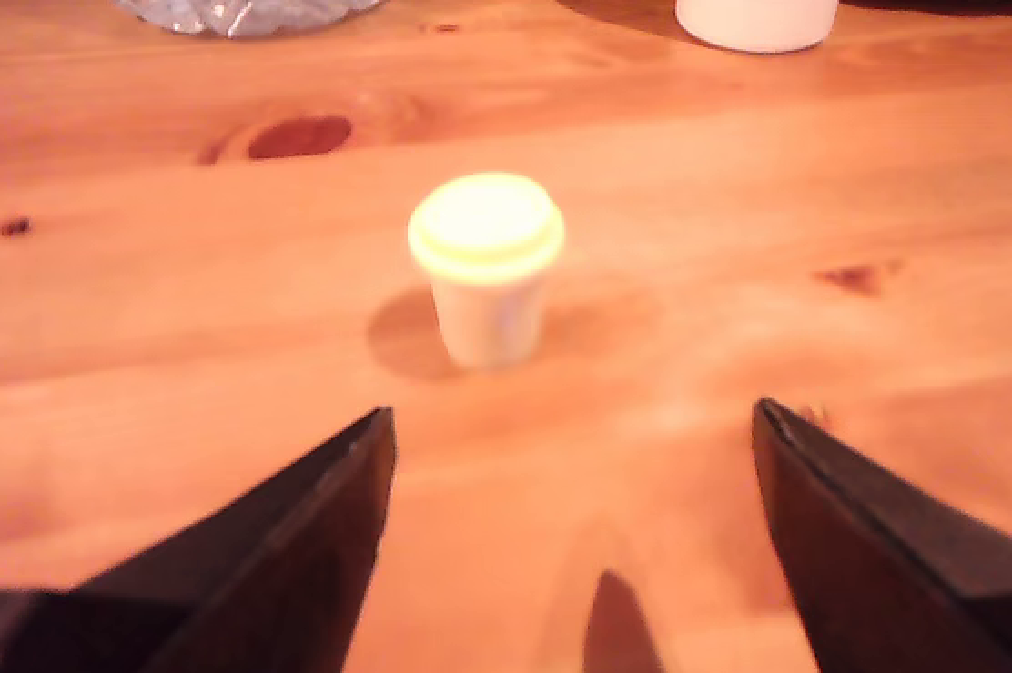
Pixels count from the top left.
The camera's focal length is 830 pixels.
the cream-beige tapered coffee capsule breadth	1.2 in
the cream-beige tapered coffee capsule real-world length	1.9 in
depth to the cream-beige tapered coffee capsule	7.2 in
